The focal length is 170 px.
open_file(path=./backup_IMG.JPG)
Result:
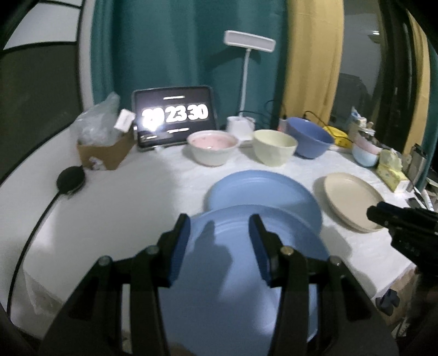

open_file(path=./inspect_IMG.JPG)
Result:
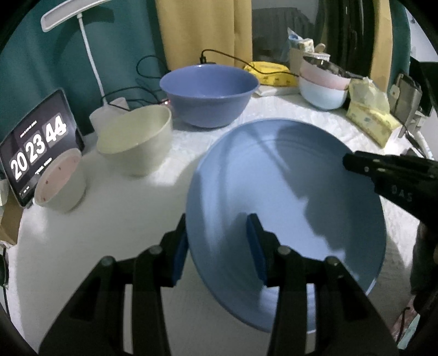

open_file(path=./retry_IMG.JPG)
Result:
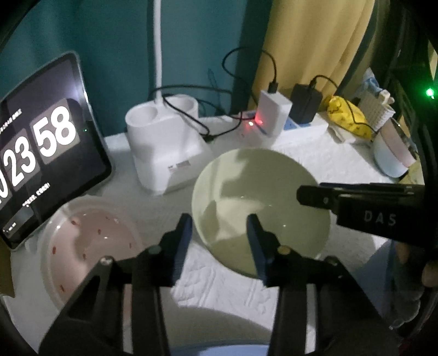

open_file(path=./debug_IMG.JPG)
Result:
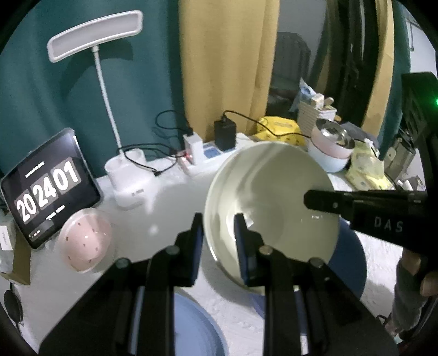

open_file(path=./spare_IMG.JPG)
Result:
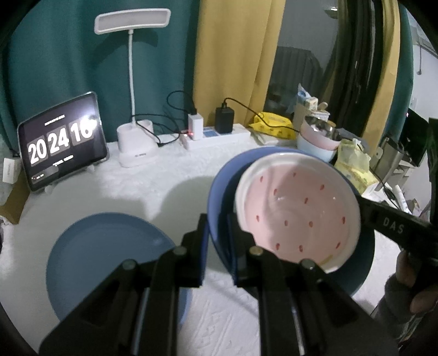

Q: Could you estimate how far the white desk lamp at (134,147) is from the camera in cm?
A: Estimated at 36.6 centimetres.
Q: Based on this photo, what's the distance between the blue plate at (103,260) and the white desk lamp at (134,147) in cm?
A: ~27.0 centimetres
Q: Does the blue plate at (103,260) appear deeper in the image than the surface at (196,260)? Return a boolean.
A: true
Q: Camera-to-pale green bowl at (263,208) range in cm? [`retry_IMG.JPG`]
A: The pale green bowl at (263,208) sits about 17.9 centimetres away.
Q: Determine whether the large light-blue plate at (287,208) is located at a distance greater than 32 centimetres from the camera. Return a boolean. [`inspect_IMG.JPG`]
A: false
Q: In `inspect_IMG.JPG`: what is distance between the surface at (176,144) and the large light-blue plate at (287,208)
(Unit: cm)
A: Roughly 20.4 centimetres.
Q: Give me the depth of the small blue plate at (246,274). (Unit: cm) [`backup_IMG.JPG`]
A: 17.1 centimetres from the camera.
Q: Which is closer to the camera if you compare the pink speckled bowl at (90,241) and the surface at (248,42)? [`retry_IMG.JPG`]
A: The nearer one is the pink speckled bowl at (90,241).
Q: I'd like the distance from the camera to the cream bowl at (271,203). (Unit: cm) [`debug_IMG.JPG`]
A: 17.1 centimetres, roughly.
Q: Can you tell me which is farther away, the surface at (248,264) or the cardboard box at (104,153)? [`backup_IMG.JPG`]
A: the cardboard box at (104,153)
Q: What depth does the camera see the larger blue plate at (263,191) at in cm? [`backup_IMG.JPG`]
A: Roughly 31.5 centimetres from the viewpoint.
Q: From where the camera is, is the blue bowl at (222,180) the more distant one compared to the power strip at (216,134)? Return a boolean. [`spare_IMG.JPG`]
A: false
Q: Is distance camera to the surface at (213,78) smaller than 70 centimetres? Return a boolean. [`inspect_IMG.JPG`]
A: true
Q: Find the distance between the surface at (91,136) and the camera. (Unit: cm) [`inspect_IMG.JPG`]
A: Depth: 33.4 centimetres.
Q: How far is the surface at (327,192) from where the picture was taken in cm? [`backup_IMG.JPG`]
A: 30.9 centimetres.
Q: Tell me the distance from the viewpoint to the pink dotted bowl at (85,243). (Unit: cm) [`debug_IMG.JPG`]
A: Roughly 22.5 centimetres.
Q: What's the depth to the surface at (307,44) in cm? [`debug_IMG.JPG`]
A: About 73.1 centimetres from the camera.
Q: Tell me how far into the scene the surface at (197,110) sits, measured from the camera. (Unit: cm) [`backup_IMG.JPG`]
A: Maybe 47.7 centimetres.
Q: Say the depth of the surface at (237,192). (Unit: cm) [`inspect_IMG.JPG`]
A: Somewhere near 13.7 centimetres.
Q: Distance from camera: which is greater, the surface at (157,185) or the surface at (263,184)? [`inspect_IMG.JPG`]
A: The surface at (157,185) is further away.
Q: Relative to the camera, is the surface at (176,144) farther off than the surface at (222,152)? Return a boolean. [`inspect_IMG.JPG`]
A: true
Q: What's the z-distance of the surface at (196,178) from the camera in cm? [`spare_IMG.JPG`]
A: About 34.1 centimetres from the camera.
